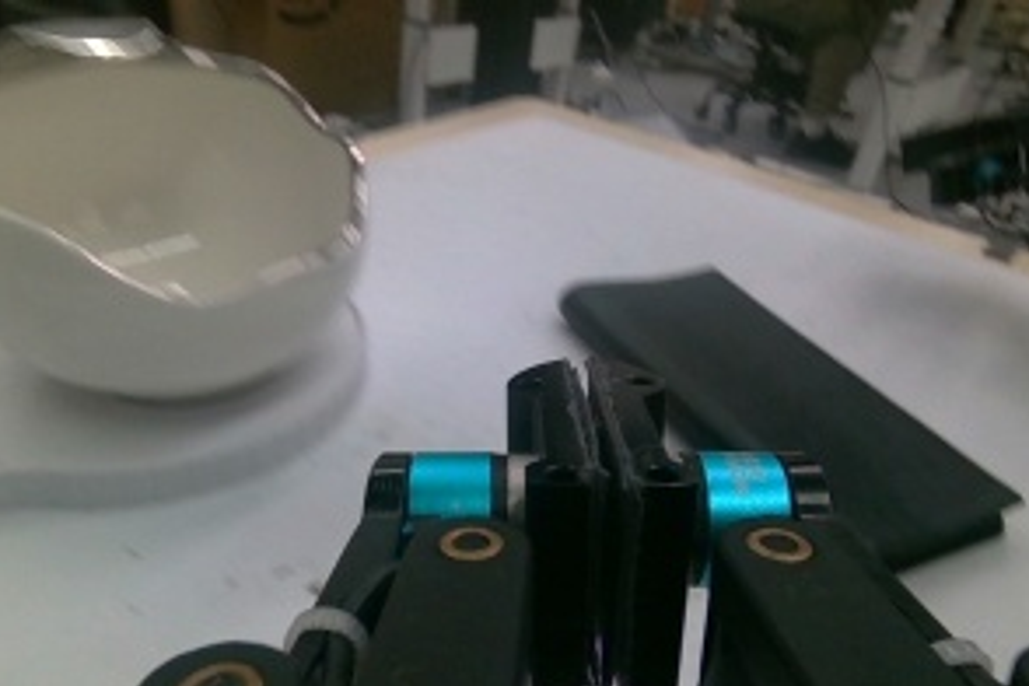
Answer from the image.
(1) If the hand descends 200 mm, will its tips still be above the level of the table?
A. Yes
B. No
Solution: B.
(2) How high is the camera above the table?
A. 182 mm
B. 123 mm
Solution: A.
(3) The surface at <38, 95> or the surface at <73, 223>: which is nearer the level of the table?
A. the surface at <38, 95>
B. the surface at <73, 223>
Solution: B.
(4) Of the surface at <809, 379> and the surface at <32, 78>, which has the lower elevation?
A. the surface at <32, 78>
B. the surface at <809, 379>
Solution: B.
